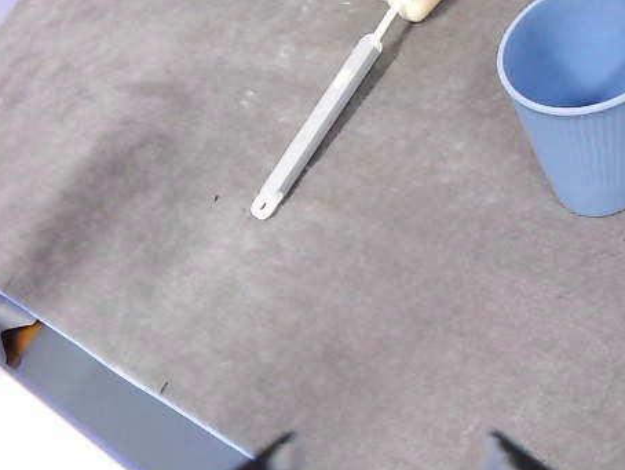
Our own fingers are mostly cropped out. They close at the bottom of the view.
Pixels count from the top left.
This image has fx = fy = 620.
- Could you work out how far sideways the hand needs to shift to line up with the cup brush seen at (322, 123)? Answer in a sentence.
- The lateral offset of the cup brush seen at (322, 123) from the gripper fingertips is 5.3 cm to the left.
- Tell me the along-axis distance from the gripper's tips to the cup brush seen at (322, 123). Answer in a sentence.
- The cup brush seen at (322, 123) lies ahead of the gripper tips, along the gripper axis, by 38.6 cm.
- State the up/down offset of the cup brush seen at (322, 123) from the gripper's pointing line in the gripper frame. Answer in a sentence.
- Looking through the wrist camera, the vertical separation between the gripper's forward line and the cup brush seen at (322, 123) is 4.6 cm up.
